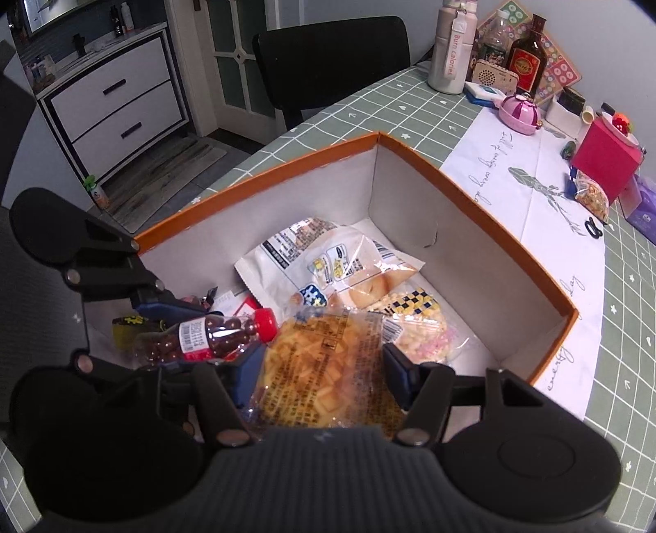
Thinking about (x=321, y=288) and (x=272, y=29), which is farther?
(x=272, y=29)

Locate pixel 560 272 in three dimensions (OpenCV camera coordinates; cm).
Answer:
(29.6, -0.4, 30.2)

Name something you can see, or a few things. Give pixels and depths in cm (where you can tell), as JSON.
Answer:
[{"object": "pink pot", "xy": [521, 113], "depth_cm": 43.8}, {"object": "orange-rimmed box", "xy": [454, 222], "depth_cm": 22.2}, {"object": "dark bottle", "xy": [527, 53], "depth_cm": 46.2}, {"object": "red box", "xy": [607, 156]}, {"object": "white runner", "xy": [517, 172], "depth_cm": 39.9}, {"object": "green checked tablecloth", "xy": [632, 336]}]

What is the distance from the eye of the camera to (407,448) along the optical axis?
0.178 ft

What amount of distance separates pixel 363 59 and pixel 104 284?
0.685 metres

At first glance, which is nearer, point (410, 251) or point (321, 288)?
point (321, 288)

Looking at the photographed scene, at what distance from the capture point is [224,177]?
37.8cm

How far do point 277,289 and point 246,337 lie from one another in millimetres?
61

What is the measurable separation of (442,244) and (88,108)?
67.17 inches

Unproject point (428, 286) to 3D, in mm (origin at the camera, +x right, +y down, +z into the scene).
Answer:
(102, 10, 289)

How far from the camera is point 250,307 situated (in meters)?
0.239

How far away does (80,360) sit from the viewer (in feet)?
0.280

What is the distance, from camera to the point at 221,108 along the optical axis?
1.587 m

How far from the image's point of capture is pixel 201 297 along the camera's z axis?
0.866 feet

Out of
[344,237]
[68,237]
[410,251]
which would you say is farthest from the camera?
[410,251]

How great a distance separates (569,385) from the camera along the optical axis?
0.753 feet

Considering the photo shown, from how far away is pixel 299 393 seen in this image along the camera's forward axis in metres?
0.129

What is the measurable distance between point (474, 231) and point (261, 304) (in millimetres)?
170
